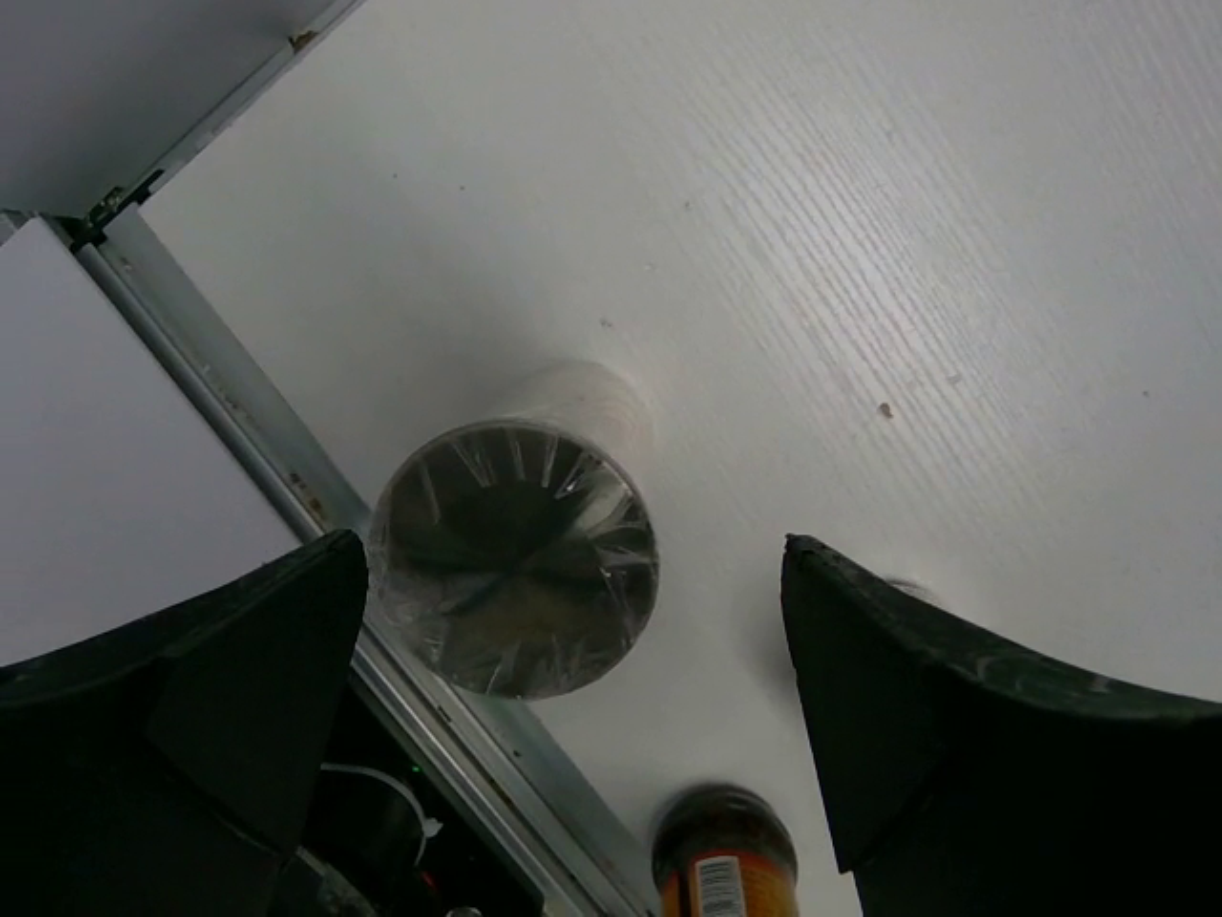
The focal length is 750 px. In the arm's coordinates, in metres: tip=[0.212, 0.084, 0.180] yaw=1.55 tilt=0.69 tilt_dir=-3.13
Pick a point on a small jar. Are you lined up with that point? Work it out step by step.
Small jar: at (722, 849)
Spot straight below the gripper: (576, 524)
Offset right in the picture ≈ 0.053 m
Offset up in the picture ≈ -0.175 m
Picture right, in the arm's axes = (cos(yaw), sin(yaw)) = (cos(1.55), sin(1.55)) = (0.021, 1.000)
Picture up, in the arm's axes = (-sin(yaw), cos(yaw)) = (-1.000, 0.021)
Move = offset right × picture right + offset up × picture up = 0.053 × (0.021, 1.000) + (-0.175) × (-1.000, 0.021) = (0.176, 0.049) m
Target = tip + move = (0.212, 0.084) + (0.176, 0.049) = (0.388, 0.133) m
Length of the move = √(0.176² + 0.049²) = 0.183 m
Lined up (within 0.02 m)? 0.183 ≥ 0.02, so no
